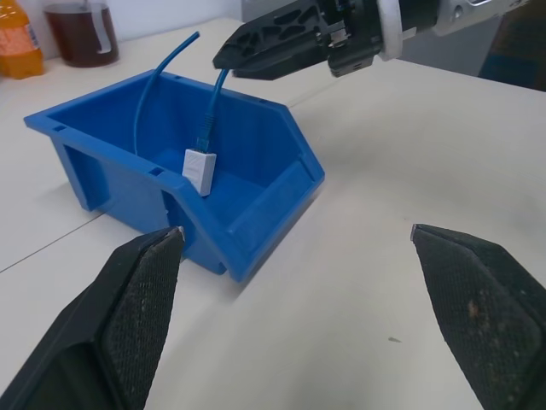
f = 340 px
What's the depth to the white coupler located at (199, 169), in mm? 275 mm or so.
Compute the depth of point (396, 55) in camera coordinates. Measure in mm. Around 200 mm.
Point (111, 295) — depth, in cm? The depth is 6.4 cm.
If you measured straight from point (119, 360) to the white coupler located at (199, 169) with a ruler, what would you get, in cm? Roughly 22.4 cm.
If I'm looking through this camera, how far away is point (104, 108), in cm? Its depth is about 25.6 cm.
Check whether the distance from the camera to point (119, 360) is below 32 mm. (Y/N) N
